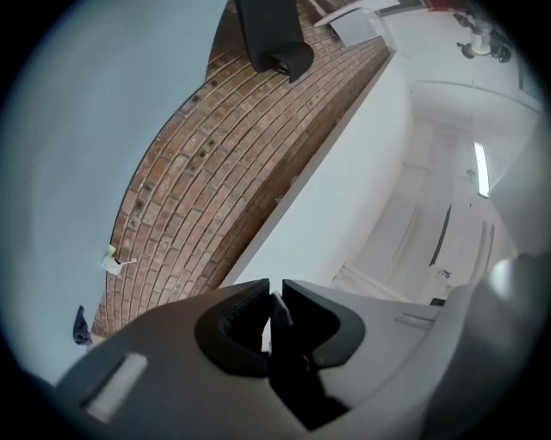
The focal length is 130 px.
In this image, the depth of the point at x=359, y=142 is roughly 803 mm.
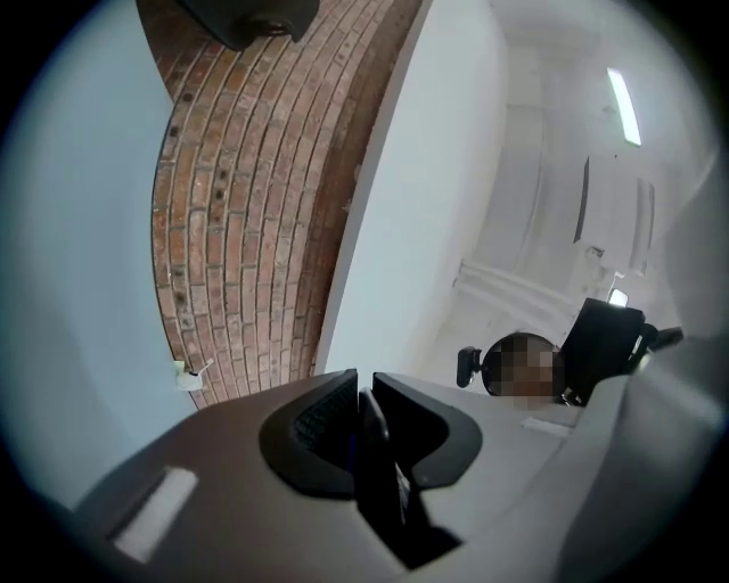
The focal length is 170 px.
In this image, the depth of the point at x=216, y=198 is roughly 389 mm.
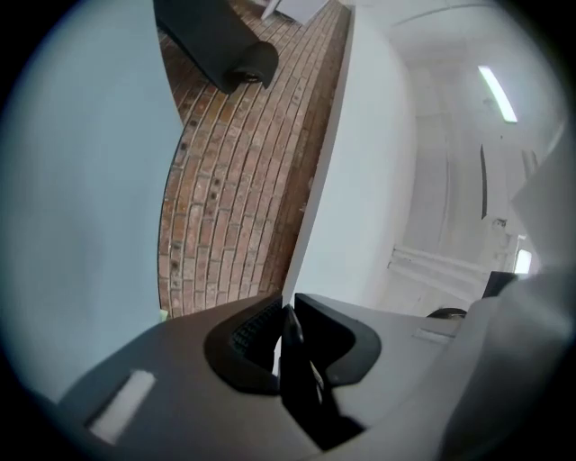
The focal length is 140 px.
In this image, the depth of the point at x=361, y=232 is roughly 908 mm.
